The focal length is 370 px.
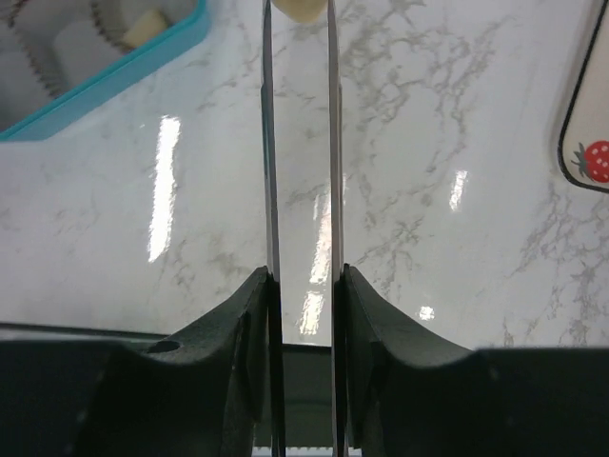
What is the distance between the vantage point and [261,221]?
343mm

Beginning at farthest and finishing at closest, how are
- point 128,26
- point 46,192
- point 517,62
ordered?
point 517,62, point 46,192, point 128,26

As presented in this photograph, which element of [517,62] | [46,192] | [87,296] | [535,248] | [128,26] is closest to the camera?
[128,26]

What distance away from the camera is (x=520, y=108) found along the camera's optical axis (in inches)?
14.41

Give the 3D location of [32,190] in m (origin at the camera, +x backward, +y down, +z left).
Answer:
(-0.300, -0.032, 0.226)

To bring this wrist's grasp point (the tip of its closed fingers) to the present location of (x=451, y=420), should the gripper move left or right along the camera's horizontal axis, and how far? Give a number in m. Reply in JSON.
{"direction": "right", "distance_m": 0.017}

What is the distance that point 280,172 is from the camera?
0.336m

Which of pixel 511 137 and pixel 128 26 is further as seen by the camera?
pixel 511 137

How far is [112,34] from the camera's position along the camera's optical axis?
26.3 centimetres

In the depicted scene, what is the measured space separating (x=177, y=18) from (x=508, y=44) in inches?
11.69

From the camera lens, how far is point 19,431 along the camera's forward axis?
0.030 meters

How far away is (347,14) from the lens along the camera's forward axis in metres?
0.315

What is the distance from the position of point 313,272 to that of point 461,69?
0.777ft

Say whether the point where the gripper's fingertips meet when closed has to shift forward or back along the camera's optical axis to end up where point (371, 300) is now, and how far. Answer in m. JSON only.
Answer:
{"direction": "back", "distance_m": 0.042}

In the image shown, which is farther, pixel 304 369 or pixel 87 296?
pixel 304 369

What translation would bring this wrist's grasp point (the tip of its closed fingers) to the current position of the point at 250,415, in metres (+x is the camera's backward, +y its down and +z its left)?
(0.060, 0.026, 0.013)

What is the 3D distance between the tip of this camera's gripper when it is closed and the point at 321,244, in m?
0.211

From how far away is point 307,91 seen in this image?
1.062 feet

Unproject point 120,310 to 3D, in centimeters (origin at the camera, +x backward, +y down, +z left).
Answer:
(-33.8, 7.4, 17.3)

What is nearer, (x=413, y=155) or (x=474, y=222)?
(x=413, y=155)

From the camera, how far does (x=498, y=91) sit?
358 millimetres

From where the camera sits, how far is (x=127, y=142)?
0.306m

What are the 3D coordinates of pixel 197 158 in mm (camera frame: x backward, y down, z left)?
(-320, -61, 96)

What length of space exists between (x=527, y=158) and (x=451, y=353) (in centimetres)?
38.5

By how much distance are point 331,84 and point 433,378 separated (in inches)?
12.37

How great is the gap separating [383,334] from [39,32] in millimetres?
310

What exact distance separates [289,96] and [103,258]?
0.706 ft
